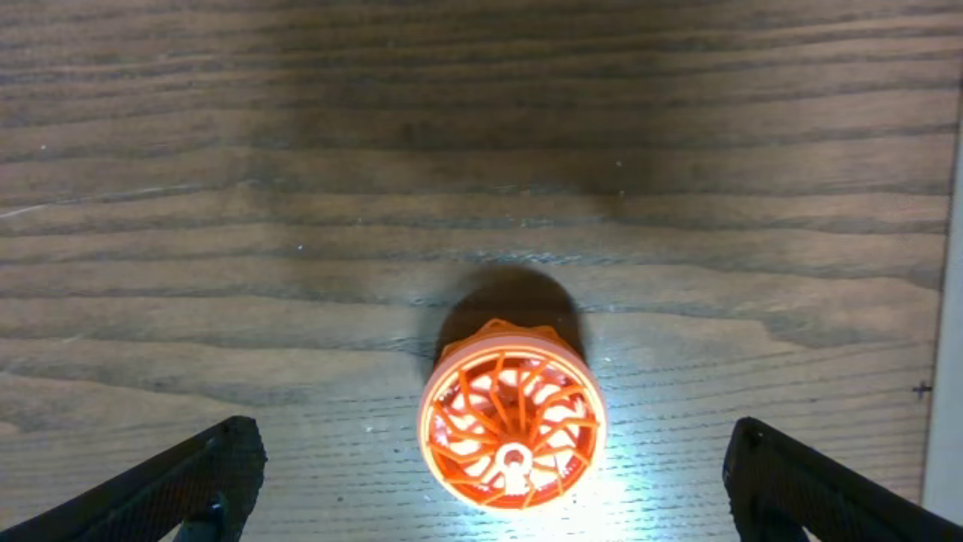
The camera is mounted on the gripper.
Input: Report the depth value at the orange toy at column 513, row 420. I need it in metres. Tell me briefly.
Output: It's about 0.13 m away.
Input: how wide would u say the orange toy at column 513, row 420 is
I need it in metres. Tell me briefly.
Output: Something like 0.05 m.
